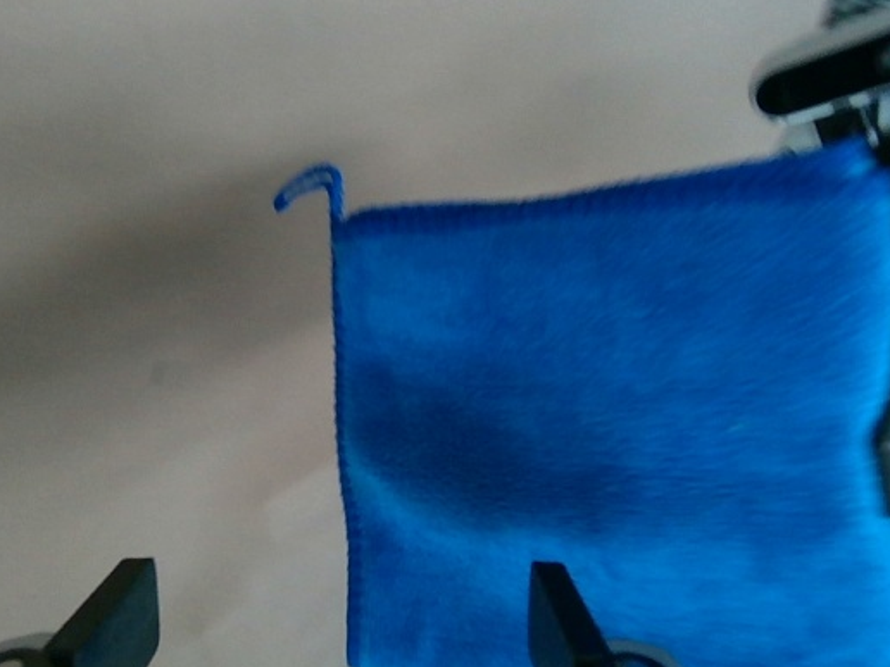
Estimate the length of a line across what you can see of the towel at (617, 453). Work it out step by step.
Actual size ~ 12.8 cm
Opposite edges: (341, 465), (872, 442)
Size in the image = sqrt((872 - 341)**2 + (465 - 442)**2) = 531 px
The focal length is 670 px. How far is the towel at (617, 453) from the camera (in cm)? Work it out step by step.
Depth = focal length * actual size / size in the image = 670 * 12.8 / 531 = 16.2 cm
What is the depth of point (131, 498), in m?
0.523
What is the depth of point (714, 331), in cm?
15.4
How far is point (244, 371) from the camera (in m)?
0.558
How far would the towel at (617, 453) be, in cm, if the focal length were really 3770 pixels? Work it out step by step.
Depth = focal length * actual size / size in the image = 3770 * 12.8 / 531 = 90.9 cm
